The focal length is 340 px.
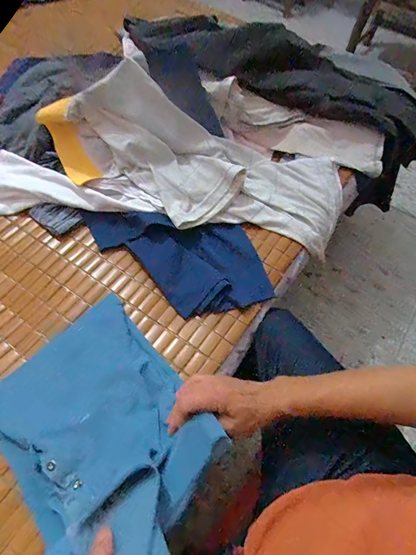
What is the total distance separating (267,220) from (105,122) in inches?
13.62

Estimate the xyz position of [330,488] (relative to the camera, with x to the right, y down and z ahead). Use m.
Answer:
(0.129, 0.223, 0.360)

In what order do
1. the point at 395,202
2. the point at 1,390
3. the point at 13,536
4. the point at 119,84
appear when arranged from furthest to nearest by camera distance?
the point at 395,202 → the point at 119,84 → the point at 1,390 → the point at 13,536

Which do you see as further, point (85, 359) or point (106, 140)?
point (106, 140)

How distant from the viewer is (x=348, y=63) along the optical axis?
86.4cm

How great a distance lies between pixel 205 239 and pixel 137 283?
144 mm

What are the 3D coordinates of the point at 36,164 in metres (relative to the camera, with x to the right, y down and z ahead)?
(-0.336, -0.221, 0.666)

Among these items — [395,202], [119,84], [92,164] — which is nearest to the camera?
[119,84]

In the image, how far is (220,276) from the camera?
1.961 ft

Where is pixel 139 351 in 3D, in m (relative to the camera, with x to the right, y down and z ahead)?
(-0.105, 0.114, 0.523)

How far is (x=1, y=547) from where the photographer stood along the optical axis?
415 millimetres

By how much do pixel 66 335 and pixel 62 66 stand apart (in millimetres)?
635

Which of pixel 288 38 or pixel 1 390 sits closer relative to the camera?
pixel 1 390

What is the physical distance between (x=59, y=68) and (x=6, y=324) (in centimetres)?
60.1

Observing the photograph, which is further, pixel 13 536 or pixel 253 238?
pixel 253 238

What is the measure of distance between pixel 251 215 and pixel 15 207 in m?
0.454

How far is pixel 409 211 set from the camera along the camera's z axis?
4.159ft

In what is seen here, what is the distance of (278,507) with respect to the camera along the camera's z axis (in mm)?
367

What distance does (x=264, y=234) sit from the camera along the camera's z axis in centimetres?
64.8

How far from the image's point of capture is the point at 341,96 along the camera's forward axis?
71.3 cm

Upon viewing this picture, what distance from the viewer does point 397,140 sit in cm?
91.2

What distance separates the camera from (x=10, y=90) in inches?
29.05

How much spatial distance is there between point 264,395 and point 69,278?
0.390m
